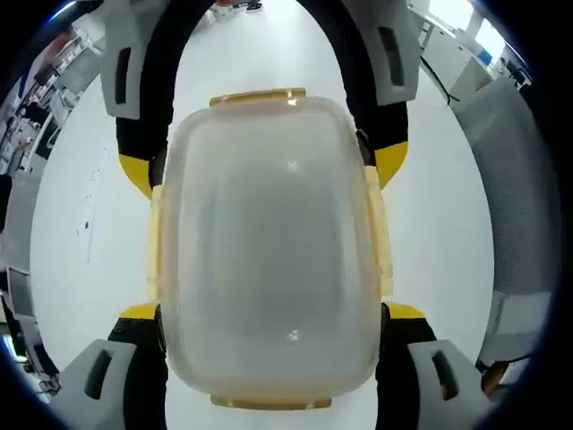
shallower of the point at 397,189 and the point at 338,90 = point at 397,189
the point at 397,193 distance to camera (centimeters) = 16.1
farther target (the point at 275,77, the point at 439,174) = point at 275,77
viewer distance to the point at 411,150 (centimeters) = 17.3
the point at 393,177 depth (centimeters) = 16.5
